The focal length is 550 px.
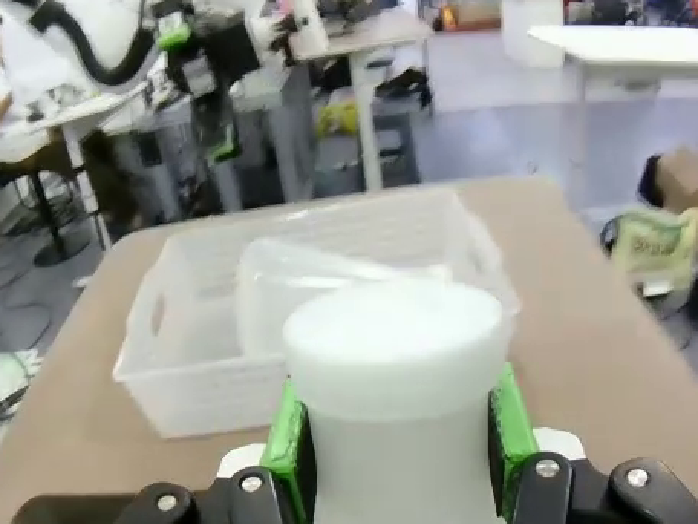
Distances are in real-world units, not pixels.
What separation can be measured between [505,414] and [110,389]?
437mm

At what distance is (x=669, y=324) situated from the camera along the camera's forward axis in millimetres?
1665

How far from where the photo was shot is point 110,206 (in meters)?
2.60

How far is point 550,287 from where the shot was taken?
0.50 metres

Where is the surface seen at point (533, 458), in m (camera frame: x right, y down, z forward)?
(0.035, 0.038, 0.099)

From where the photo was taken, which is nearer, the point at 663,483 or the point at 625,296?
the point at 663,483

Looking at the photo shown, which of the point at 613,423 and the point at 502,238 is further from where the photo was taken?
the point at 502,238

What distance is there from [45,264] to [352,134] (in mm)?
2164

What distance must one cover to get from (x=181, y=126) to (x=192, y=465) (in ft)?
7.34

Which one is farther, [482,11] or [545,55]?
[482,11]

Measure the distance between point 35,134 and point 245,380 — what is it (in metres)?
2.51

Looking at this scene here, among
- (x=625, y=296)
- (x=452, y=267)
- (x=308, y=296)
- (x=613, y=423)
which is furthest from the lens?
(x=452, y=267)

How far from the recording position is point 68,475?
1.240 feet

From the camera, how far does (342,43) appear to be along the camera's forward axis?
2.00 meters

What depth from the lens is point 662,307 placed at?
174.4cm

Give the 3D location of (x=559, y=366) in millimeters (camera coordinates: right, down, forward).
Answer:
(163, 82, 406)

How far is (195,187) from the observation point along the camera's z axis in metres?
2.59

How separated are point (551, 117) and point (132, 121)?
108.13 inches

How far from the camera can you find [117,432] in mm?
416

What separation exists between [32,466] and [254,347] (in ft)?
0.73

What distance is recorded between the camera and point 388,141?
3.10 meters

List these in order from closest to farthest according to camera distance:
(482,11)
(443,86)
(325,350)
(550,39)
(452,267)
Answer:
(325,350) < (452,267) < (550,39) < (443,86) < (482,11)

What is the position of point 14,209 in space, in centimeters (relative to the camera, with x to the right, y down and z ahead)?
(-231.4, -37.5, 334.7)
